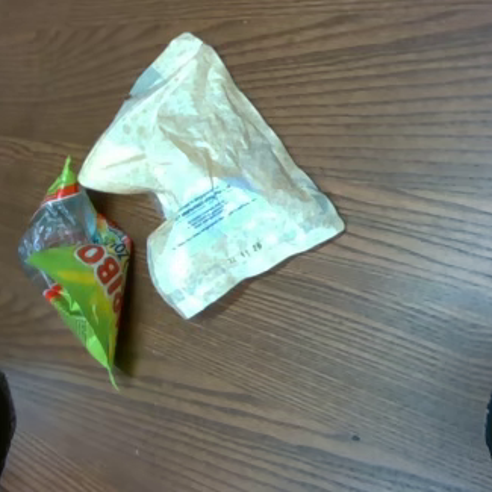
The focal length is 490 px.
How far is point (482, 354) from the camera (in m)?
0.281
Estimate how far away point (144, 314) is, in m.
0.414
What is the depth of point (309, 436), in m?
0.327
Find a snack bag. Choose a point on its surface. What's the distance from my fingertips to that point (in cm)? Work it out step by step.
Where the fingertips would meet: pixel (245, 397), depth ≈ 9.5 cm
Snack bag: pixel (74, 247), depth ≈ 39.5 cm
Forward = object depth - fingertip depth = 39.5 - 9.5 = 30.0 cm
Right of the fingertips ≈ -13.8 cm
Down from the fingertips ≈ -1.0 cm
Total distance = √(forward² + right² + down²) = √(30.0² + (-13.8)² + (-1.0)²) = 33.0 cm
